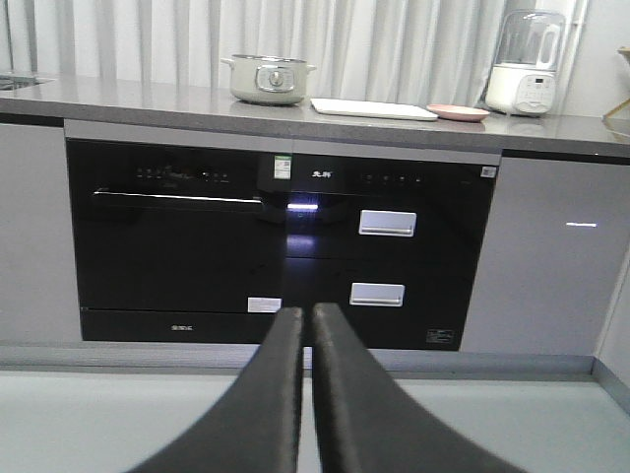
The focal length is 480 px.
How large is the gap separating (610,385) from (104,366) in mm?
1666

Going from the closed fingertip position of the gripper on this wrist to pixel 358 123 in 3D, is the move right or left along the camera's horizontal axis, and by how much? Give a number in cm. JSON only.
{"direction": "right", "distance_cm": 15.4}

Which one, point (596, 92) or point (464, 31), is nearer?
point (464, 31)

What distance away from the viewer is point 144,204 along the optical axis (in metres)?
1.35

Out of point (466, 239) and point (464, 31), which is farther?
point (464, 31)

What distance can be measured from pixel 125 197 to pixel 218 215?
0.830 feet

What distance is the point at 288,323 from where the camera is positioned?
0.361 feet

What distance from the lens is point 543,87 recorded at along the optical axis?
175.1 centimetres

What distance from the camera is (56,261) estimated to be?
1.39 metres

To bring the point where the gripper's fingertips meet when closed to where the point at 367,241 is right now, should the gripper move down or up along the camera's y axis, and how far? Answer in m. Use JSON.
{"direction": "down", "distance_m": 0.050}

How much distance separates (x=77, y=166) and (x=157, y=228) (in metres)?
0.26

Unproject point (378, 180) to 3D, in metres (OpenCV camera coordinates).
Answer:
(0.215, -0.098, 1.387)

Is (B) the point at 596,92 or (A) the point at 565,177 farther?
(B) the point at 596,92

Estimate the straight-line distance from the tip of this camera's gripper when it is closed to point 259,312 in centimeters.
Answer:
141.8

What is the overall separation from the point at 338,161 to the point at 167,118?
1.540 feet

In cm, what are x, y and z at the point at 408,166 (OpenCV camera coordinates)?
(29.6, -13.9, 137.7)

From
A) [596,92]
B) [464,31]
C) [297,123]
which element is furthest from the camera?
[596,92]

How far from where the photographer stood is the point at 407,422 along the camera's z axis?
7.0 cm

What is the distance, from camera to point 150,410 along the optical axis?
143.7 cm

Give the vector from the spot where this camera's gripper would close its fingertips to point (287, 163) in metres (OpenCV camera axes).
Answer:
(-0.043, -0.174, 1.226)

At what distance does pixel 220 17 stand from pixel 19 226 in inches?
39.07

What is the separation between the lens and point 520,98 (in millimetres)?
1754

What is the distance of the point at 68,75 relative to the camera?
69.73 inches

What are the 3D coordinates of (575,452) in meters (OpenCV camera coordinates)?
(0.752, 0.657, 1.351)

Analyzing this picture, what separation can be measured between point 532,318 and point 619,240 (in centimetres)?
35.6

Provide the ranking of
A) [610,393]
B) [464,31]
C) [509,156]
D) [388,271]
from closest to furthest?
[509,156], [388,271], [610,393], [464,31]

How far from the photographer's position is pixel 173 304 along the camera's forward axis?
146.9 centimetres
